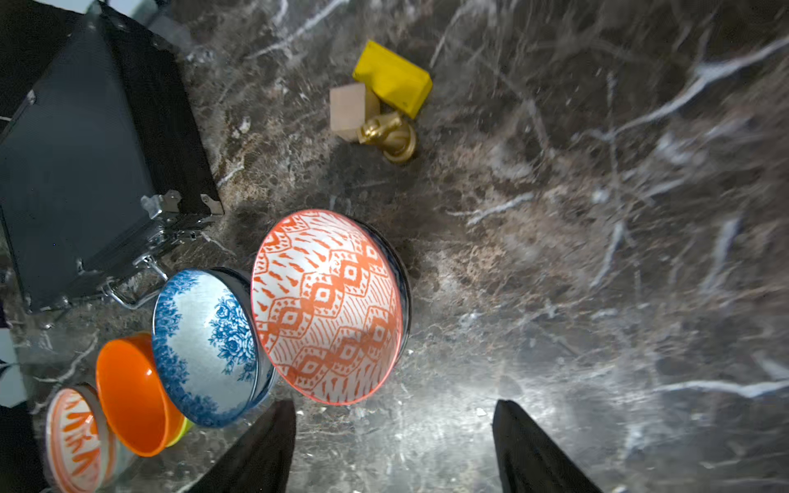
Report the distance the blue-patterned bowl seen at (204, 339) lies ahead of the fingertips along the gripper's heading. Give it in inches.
5.2 inches.
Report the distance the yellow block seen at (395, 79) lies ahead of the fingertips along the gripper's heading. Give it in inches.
7.1 inches.
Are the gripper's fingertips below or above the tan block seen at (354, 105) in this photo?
Below.
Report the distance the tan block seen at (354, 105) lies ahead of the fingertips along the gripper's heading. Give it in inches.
6.7 inches.
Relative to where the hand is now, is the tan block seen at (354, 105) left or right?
Left.
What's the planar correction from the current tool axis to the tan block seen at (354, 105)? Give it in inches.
1.1 inches left, 3.5 inches up.
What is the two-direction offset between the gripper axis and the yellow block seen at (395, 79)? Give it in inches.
0.1 inches right, 4.1 inches up.
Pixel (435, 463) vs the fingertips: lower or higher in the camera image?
Lower.
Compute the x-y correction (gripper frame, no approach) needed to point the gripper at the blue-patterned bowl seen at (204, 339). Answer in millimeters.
175 millimeters left, 94 millimeters down.
